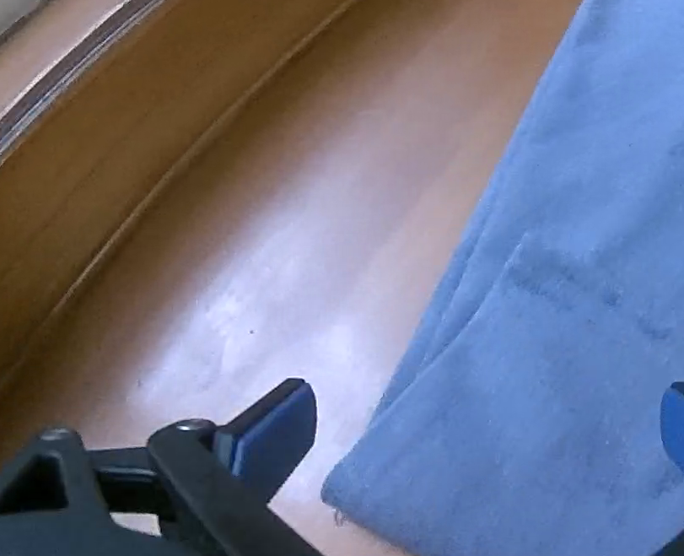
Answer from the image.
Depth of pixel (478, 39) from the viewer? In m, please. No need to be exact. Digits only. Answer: 0.34
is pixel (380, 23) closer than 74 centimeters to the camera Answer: yes
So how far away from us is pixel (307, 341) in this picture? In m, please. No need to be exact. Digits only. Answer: 0.26
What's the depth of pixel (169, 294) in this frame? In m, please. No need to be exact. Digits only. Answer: 0.29
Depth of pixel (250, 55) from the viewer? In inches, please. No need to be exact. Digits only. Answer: 14
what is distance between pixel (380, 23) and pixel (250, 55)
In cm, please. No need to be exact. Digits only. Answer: 9
